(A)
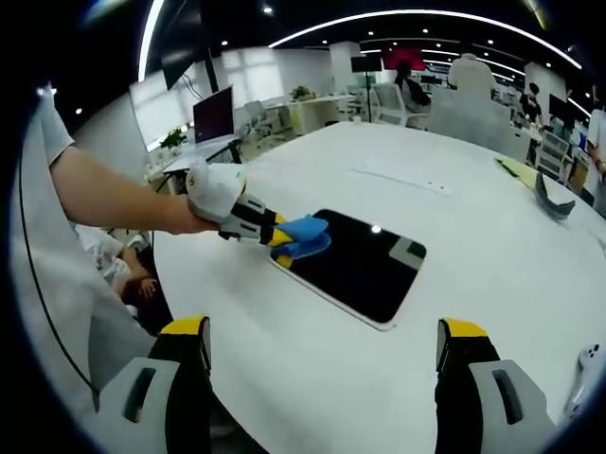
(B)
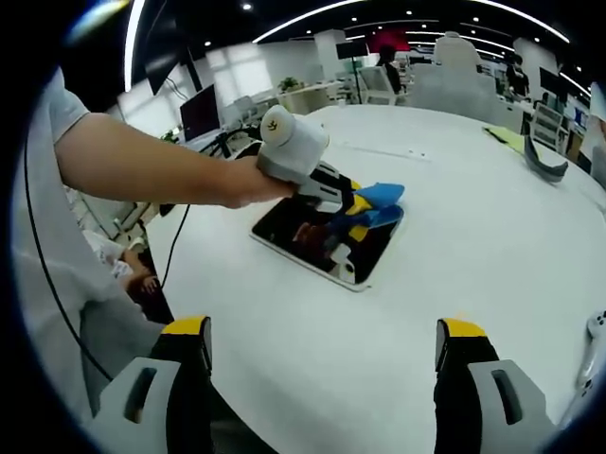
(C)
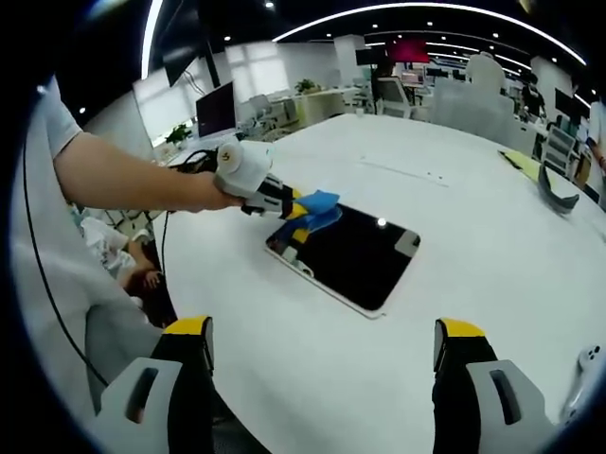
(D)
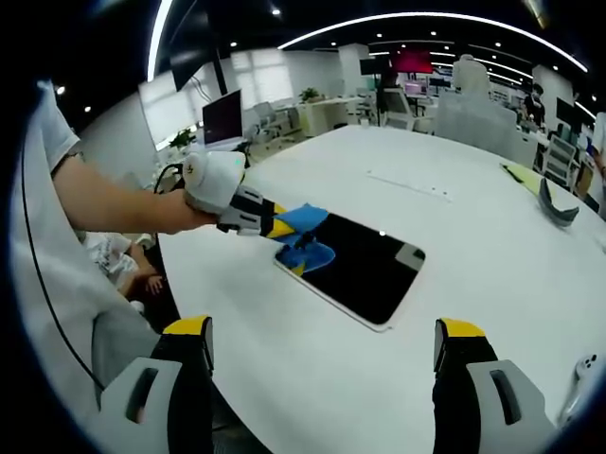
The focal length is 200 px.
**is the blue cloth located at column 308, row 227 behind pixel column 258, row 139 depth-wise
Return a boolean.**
False

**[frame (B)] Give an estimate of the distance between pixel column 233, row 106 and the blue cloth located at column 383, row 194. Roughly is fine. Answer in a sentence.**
My estimate is 4.70 m.

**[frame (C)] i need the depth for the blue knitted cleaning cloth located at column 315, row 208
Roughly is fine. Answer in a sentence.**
I'd estimate 0.36 m.

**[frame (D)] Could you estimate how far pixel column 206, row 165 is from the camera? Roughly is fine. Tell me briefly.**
About 0.19 m.

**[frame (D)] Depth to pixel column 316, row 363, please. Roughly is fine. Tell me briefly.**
0.21 m.

